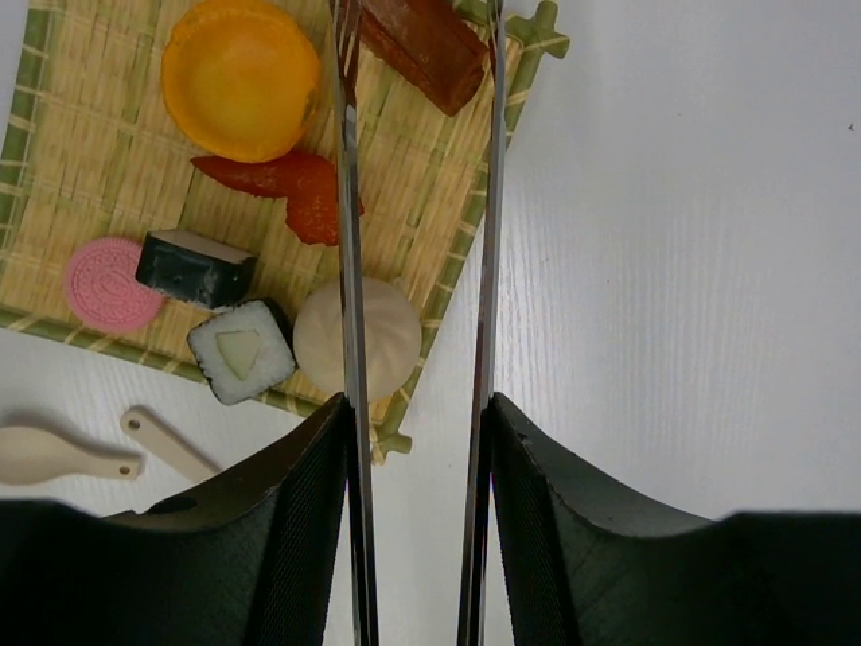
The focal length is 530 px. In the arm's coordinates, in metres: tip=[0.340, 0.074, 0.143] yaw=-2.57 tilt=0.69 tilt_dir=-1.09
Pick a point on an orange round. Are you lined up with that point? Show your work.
Orange round: at (240, 66)
Spot straight below the gripper: (404, 334)
Offset right in the picture: about -0.068 m
Offset up in the picture: about 0.111 m
Picture right, in the arm's axes = (cos(yaw), sin(yaw)) = (cos(-2.57), sin(-2.57)) = (-0.841, -0.541)
Picture up, in the arm's axes = (-sin(yaw), cos(yaw)) = (0.541, -0.841)
Move = offset right * picture right + offset up * picture up = -0.068 * (-0.841, -0.541) + 0.111 * (0.541, -0.841) = (0.117, -0.057) m
Goal = tip + move = (0.340, 0.074) + (0.117, -0.057) = (0.457, 0.017) m
Length of the move = sqrt(0.117^2 + (-0.057)^2) = 0.130 m
Lined up (within 0.02 m)? 0.130 >= 0.02, so no
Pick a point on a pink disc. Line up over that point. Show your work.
Pink disc: at (102, 292)
Spot straight below the gripper: (404, 334)
Offset right in the picture: about -0.140 m
Offset up in the picture: about 0.017 m
Picture right, in the arm's axes = (cos(yaw), sin(yaw)) = (cos(-2.57), sin(-2.57)) = (-0.841, -0.541)
Picture up, in the arm's axes = (-sin(yaw), cos(yaw)) = (0.541, -0.841)
Move = offset right * picture right + offset up * picture up = -0.140 * (-0.841, -0.541) + 0.017 * (0.541, -0.841) = (0.127, 0.061) m
Goal = tip + move = (0.340, 0.074) + (0.127, 0.061) = (0.467, 0.135) m
Length of the move = sqrt(0.127^2 + 0.061^2) = 0.141 m
Lined up before the move (within 0.02 m)? 0.141 >= 0.02, so no
